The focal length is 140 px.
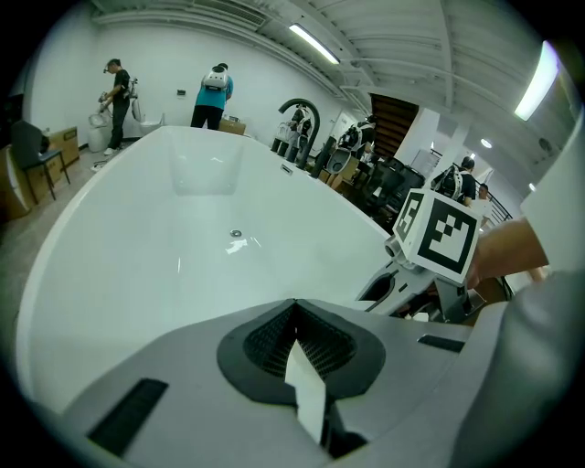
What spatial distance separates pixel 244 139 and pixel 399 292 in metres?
1.315

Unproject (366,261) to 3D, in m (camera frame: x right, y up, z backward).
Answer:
(0.232, -0.091, -0.403)

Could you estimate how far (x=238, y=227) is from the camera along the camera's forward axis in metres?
0.813

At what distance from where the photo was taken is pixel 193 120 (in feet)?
4.729

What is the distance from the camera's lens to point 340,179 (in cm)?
248.4

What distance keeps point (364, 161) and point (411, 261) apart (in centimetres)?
289.6

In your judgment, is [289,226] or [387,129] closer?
[289,226]

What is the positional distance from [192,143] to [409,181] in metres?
3.393

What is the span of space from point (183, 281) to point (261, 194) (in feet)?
2.004

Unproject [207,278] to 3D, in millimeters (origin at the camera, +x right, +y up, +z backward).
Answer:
(-360, -188, -506)

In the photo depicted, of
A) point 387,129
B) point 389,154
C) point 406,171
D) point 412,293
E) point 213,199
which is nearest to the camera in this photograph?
point 412,293

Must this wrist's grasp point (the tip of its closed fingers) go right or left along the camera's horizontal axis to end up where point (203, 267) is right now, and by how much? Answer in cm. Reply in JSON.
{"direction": "left", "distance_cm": 40.3}

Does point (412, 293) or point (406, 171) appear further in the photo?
point (406, 171)

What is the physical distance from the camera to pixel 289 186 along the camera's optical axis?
2.120ft

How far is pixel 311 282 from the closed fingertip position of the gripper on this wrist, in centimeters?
47.7

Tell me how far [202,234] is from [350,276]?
73.0cm

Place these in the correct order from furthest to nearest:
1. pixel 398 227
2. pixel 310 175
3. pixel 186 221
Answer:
pixel 186 221 > pixel 310 175 > pixel 398 227

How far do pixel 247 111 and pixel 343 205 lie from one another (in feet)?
11.453

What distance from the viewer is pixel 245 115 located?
245.9 centimetres

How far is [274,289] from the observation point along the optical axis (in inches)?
23.59

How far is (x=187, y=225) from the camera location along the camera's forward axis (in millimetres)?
659

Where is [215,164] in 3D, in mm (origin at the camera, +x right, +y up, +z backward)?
(-600, 524, -915)

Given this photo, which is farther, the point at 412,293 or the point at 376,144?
the point at 376,144

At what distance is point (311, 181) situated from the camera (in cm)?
55.5

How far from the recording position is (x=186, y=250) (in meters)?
0.549

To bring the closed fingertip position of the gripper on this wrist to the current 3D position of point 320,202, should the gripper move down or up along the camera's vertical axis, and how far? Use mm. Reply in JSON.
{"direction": "up", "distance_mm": 174}

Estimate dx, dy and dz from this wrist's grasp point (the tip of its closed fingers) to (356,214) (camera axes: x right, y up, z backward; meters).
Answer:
(0.199, 0.115, -0.318)
